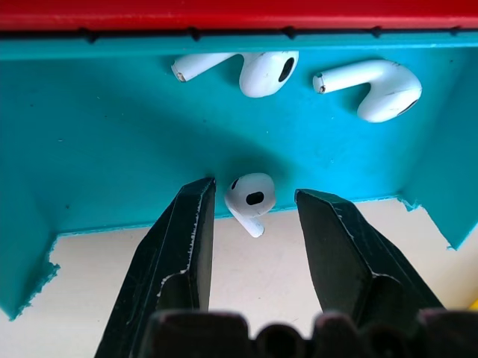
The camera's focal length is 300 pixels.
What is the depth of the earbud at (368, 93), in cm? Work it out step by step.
Real size ≈ 1.8 cm
Edge pixels: (361, 61), (376, 122)
Size in pixels = √((376 - 361)² + (122 - 61)²) = 63 px
Distance = focal length · real size / size in pixels = 300 · 1.8 / 63 = 8.6 cm
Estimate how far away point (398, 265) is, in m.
0.062
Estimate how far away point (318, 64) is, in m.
0.081
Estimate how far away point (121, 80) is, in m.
0.074
